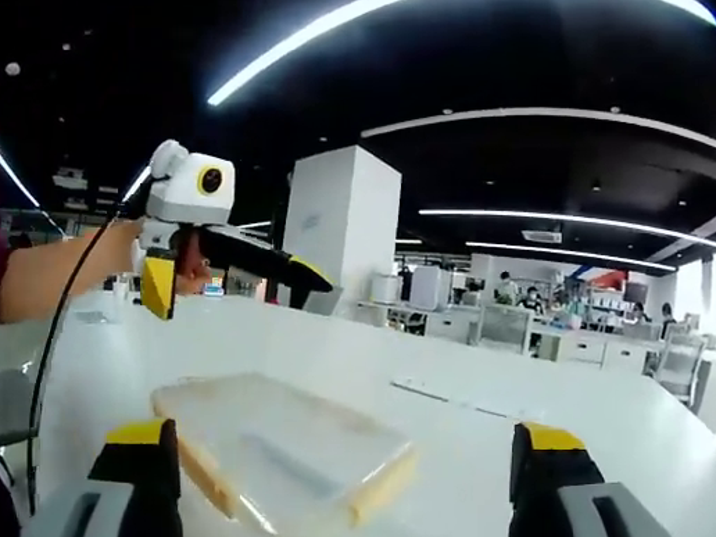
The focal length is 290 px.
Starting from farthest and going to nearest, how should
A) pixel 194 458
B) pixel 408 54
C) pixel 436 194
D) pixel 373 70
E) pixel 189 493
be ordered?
pixel 436 194, pixel 373 70, pixel 408 54, pixel 189 493, pixel 194 458

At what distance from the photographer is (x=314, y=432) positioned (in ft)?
0.58

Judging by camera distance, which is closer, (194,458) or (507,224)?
(194,458)

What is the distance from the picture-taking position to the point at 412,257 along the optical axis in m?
5.96

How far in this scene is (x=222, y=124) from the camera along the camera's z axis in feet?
10.60

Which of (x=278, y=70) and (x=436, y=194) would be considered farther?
(x=436, y=194)

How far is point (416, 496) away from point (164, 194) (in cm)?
35.5

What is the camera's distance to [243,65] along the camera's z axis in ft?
6.52

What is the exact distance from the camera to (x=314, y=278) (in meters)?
0.27

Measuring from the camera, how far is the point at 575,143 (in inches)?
96.62

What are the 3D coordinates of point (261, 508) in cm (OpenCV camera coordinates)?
(-4.4, 11.0, 9.6)

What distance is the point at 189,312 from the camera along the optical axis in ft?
3.51

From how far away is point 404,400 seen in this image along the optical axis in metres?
0.46

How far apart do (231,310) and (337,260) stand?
198.2 centimetres

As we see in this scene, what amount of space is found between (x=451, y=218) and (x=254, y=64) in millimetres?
4514

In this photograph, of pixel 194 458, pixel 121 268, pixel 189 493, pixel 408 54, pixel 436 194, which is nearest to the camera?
pixel 194 458

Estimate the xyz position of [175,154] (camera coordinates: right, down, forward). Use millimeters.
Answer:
(-162, -108, 215)

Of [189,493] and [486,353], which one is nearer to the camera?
[189,493]

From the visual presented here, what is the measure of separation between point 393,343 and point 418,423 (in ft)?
1.96

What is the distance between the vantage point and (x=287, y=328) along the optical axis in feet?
3.40

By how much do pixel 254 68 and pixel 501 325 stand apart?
292.8 cm

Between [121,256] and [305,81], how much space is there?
302.4cm

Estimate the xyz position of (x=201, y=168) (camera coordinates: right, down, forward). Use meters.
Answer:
(-0.135, -0.092, 0.223)
